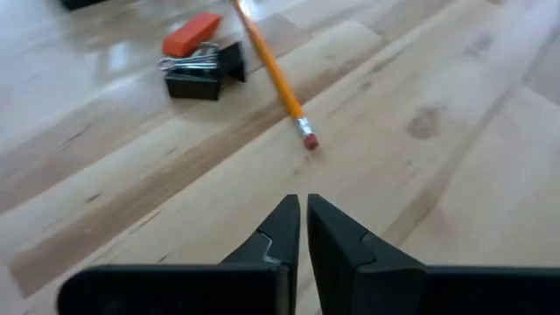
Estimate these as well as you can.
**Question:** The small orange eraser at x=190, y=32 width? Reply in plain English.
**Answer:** Edge to edge, the small orange eraser at x=190, y=32 spans 1.9 cm.

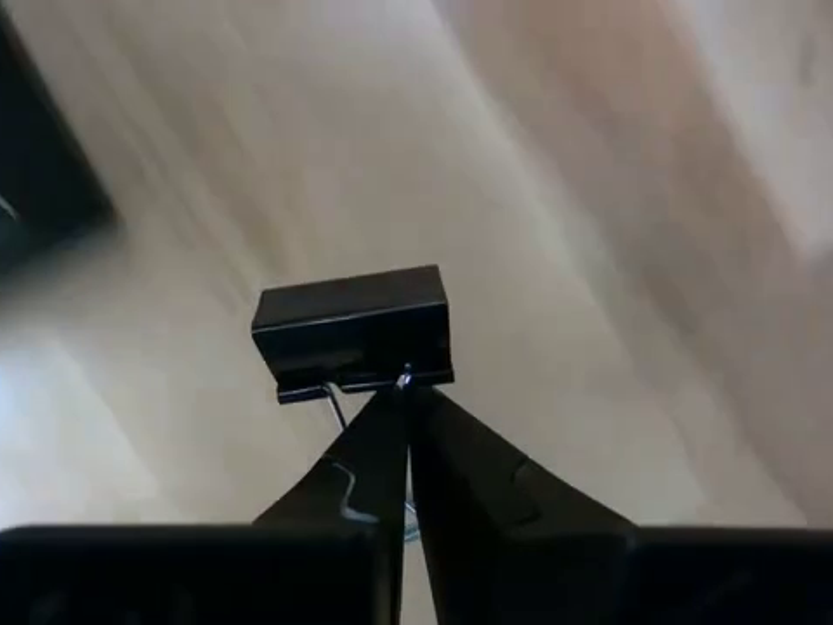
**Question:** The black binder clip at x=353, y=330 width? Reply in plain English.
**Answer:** Edge to edge, the black binder clip at x=353, y=330 spans 2.1 cm.

